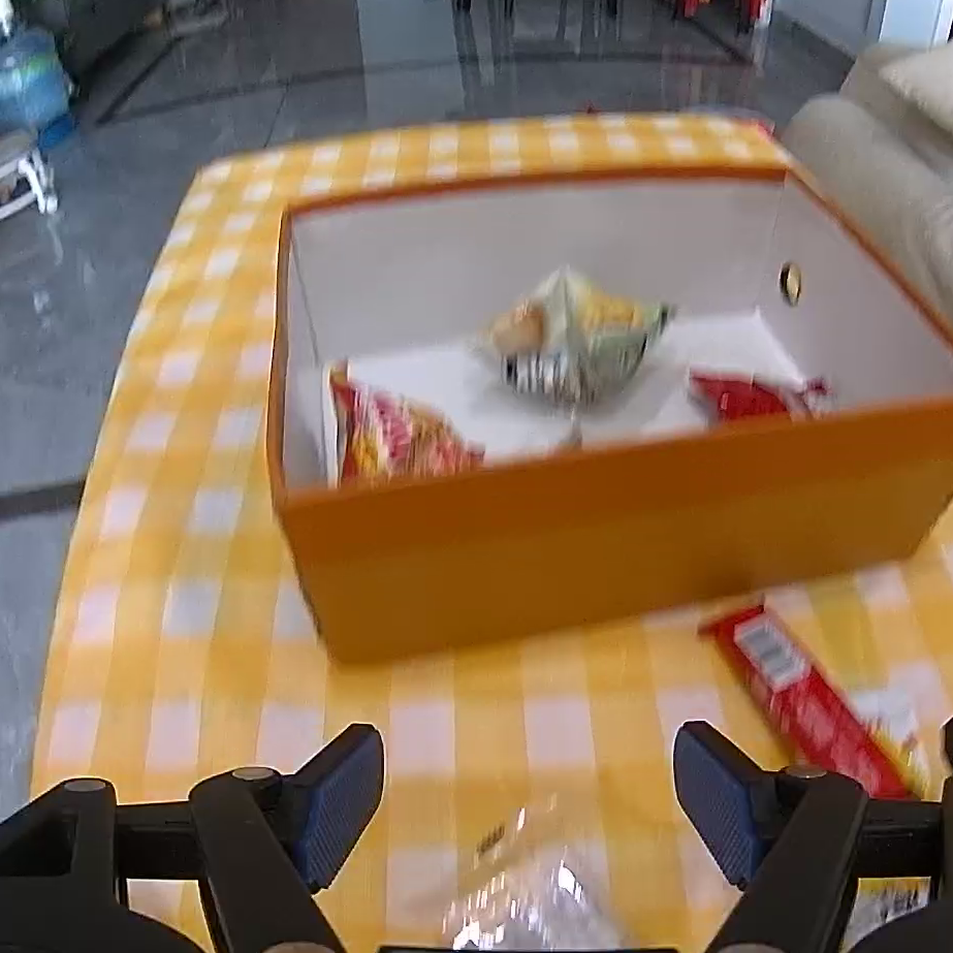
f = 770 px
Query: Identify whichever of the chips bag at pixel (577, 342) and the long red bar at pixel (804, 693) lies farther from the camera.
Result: The chips bag.
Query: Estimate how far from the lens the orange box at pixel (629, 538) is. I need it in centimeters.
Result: 29.1 centimeters.
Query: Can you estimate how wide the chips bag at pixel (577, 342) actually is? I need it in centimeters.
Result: 7.5 centimeters.
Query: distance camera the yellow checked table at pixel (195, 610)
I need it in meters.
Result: 0.340 meters.
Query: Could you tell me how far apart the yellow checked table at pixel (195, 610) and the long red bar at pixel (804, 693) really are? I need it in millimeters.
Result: 274 millimeters.
